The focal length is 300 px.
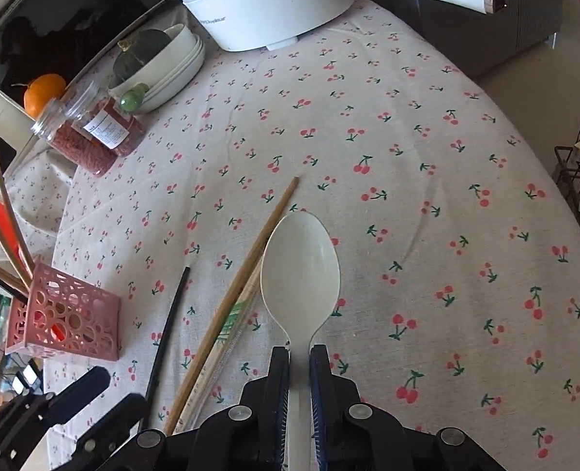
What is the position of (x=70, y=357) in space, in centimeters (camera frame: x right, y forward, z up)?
(-26.2, 25.9, -13.0)

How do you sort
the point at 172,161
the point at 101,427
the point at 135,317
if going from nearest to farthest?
1. the point at 101,427
2. the point at 135,317
3. the point at 172,161

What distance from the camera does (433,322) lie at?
0.472ft

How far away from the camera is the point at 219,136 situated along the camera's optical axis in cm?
29.5

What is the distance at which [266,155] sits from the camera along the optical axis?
255 millimetres

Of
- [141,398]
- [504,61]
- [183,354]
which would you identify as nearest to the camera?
[141,398]

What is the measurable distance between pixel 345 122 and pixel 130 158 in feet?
0.956

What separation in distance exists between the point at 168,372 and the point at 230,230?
121mm

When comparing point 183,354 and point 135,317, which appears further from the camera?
point 135,317

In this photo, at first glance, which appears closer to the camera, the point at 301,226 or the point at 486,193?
the point at 301,226

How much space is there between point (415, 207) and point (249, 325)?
0.133 meters

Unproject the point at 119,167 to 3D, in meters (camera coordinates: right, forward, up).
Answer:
(-0.238, 0.365, 0.103)

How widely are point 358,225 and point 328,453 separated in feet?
0.488

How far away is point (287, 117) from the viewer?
26.7 cm

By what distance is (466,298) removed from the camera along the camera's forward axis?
141 millimetres

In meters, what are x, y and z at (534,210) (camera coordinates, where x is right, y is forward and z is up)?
(0.152, 0.141, 0.023)

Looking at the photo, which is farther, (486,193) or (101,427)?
(486,193)

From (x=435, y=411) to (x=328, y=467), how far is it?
98mm

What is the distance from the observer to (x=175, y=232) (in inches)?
10.15

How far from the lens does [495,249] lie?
0.145m

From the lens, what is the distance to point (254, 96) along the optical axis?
30.5 centimetres

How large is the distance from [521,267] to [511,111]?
1.954ft

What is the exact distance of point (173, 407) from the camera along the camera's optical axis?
17.8cm
